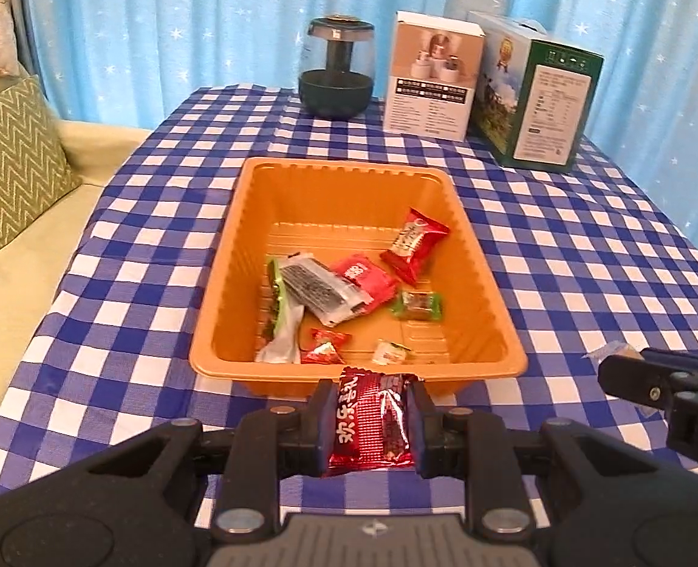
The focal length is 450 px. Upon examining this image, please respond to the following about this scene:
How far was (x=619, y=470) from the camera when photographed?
0.072m

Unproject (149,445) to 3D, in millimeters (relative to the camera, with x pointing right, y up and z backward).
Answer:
(-42, -34, -84)

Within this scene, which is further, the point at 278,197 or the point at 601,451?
the point at 278,197

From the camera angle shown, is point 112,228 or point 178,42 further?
point 178,42

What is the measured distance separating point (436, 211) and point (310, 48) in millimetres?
401

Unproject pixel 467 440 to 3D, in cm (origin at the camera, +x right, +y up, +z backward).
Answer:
(2.4, -3.3, -8.8)

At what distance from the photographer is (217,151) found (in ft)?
1.936

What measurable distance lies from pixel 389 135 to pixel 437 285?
0.350m

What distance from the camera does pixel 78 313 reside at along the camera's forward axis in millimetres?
356

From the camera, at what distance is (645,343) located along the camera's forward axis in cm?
39.1

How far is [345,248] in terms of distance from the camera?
460mm

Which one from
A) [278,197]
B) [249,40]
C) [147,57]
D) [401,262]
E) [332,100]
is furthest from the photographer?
[147,57]

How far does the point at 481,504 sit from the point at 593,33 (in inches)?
38.02

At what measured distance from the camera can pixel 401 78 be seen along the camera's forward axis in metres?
0.638

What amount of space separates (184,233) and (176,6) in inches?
31.65

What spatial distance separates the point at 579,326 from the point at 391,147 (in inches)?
15.08

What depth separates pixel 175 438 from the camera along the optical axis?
3.40 inches

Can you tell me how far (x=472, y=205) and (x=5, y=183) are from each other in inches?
42.81

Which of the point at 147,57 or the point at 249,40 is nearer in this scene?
the point at 249,40

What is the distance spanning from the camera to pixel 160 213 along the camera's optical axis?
1.564ft

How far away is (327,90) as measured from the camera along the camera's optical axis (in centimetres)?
67.8

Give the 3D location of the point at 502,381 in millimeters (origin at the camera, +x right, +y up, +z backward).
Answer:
(123, -80, -348)

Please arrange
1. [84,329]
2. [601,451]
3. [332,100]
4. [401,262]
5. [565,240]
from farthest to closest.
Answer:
[332,100] > [565,240] > [401,262] > [84,329] > [601,451]
